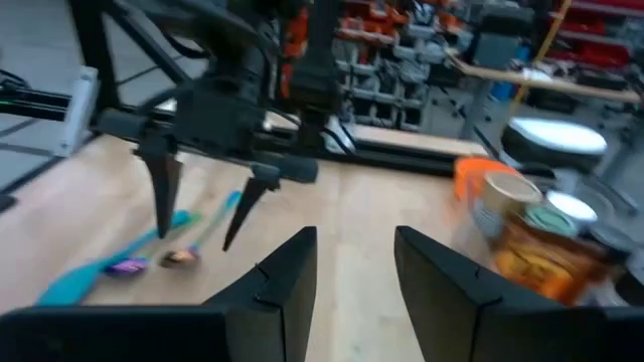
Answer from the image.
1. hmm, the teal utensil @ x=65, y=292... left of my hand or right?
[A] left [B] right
A
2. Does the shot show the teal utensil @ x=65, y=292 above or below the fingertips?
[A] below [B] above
A
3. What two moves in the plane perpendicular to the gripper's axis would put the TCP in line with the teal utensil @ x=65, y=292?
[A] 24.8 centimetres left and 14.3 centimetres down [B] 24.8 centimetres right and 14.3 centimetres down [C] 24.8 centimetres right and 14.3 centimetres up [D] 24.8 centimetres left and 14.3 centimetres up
A
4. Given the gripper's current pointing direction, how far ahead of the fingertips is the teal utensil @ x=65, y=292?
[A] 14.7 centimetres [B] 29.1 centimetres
A
